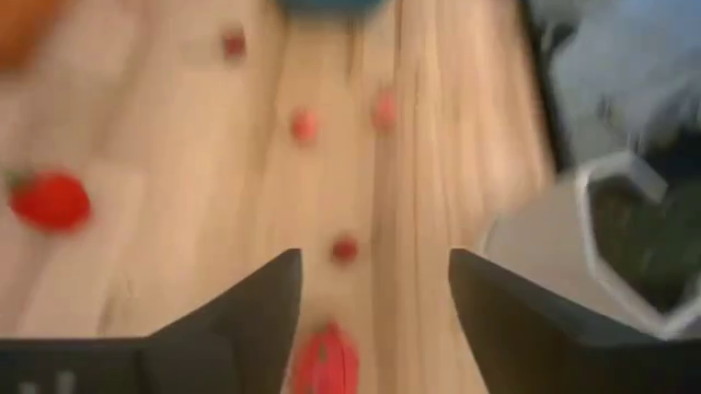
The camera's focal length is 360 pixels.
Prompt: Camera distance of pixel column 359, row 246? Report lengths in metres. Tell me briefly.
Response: 0.336 metres, roughly.

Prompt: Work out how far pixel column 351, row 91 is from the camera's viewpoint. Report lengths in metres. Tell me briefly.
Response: 0.398 metres, roughly.

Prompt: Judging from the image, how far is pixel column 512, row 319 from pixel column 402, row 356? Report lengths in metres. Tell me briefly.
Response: approx 0.267 metres

